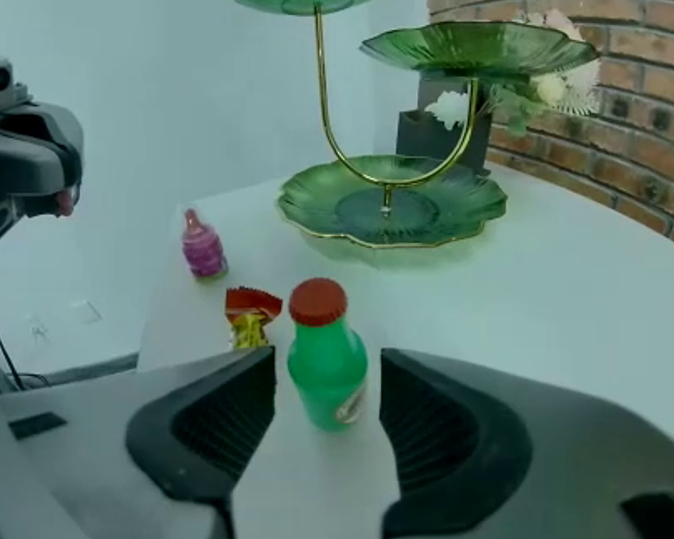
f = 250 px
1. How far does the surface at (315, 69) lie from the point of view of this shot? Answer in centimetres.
55.6 centimetres
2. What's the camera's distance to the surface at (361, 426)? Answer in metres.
0.131 metres
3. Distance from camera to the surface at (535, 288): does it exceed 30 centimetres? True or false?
false
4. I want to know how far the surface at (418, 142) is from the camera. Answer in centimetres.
38.7 centimetres
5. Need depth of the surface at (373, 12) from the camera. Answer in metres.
0.431 metres
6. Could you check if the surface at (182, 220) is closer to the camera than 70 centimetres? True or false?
true
